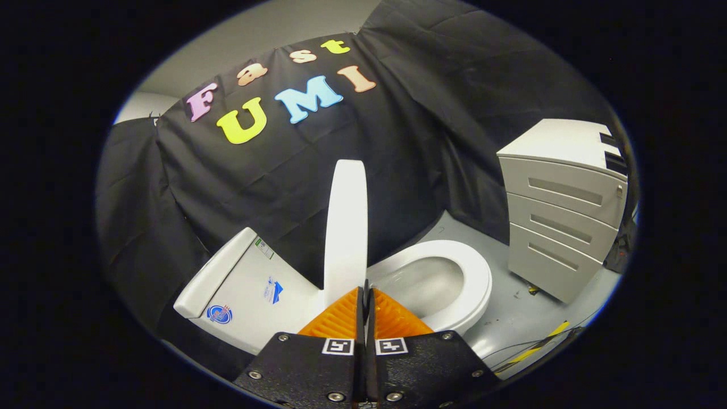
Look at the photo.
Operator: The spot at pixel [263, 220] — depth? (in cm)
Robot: 99.2 centimetres
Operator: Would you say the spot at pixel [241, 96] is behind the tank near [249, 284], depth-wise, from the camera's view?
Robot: yes
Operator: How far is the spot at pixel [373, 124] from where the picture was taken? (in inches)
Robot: 42.5 inches
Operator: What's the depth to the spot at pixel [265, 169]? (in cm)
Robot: 94.2 centimetres
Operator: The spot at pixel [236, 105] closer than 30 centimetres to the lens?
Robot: no
